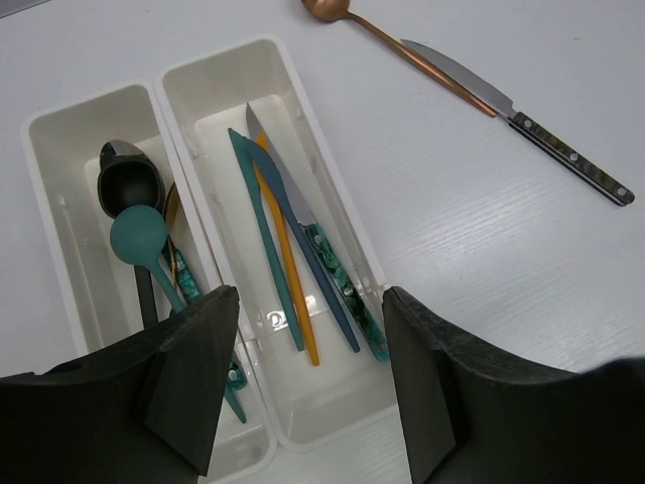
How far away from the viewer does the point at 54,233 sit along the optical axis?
0.254m

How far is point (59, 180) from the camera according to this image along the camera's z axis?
0.936 ft

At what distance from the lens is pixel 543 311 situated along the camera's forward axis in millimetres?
302

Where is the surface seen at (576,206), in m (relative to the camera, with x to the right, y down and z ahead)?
(0.206, -0.034, 0.319)

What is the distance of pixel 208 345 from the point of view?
109mm

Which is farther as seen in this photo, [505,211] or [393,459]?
[505,211]

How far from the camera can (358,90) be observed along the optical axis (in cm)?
34.3

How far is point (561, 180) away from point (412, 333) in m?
0.296

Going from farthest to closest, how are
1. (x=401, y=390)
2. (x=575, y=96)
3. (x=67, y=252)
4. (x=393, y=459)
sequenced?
1. (x=575, y=96)
2. (x=393, y=459)
3. (x=67, y=252)
4. (x=401, y=390)

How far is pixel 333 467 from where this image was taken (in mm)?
281

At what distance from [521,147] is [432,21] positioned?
0.464 feet

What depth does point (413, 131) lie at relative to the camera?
0.334 m

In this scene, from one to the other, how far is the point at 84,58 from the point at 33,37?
0.175 feet

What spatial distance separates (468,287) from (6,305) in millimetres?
363

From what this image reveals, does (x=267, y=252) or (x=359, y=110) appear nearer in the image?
(x=267, y=252)

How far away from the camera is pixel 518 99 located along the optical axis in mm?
339

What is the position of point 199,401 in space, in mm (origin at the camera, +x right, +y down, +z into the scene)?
(-33, 40, 102)
